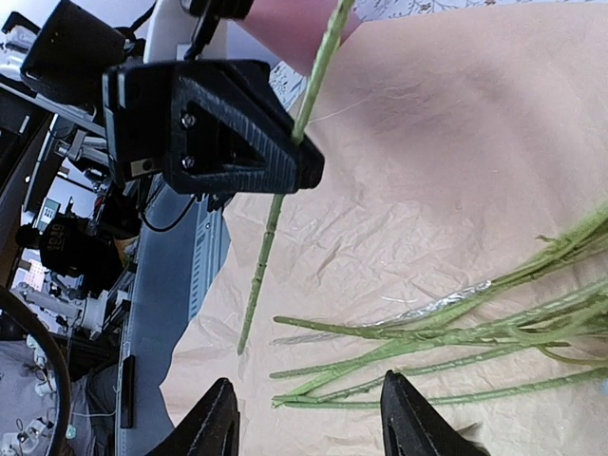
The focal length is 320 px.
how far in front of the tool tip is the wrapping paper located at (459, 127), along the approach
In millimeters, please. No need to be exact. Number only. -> 166
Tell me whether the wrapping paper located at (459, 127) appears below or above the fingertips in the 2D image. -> above
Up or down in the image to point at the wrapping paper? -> up
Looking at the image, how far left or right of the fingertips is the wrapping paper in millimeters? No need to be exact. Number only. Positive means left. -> -115
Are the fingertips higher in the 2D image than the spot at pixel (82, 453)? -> yes
